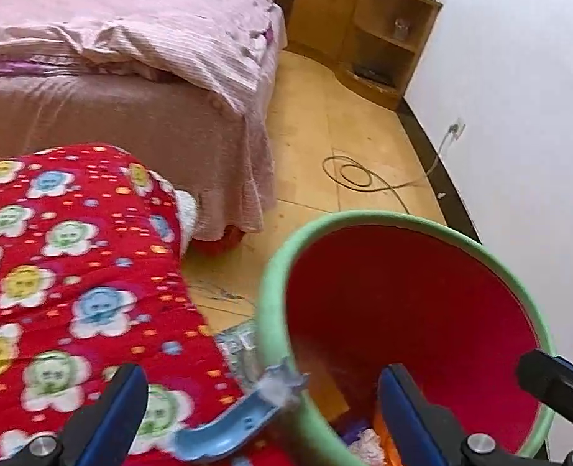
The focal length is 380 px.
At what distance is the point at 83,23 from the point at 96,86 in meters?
0.224

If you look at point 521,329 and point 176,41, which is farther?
point 176,41

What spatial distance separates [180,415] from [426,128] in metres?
2.019

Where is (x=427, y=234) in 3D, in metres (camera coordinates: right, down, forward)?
(0.129, 0.000, 0.336)

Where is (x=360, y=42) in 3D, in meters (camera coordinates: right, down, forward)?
(0.531, -1.360, 2.454)

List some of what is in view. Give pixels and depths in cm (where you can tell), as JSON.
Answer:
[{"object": "red flowered quilt", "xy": [23, 292], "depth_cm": 19.9}, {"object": "coiled cable", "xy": [359, 171]}]

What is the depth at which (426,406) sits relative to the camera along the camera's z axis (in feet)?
0.294

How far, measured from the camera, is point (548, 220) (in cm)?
95.1

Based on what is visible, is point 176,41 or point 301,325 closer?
point 301,325

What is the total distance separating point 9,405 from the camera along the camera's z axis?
0.479ft

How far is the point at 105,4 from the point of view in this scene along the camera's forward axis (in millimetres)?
1045

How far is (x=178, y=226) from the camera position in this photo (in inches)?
16.85

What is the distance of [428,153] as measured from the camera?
181.8 centimetres

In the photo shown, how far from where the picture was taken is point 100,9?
0.980 metres

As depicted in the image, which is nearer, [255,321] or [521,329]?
[255,321]

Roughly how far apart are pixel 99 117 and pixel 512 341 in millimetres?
808

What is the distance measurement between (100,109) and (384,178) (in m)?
1.245

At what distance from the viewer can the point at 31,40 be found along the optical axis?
0.669 m
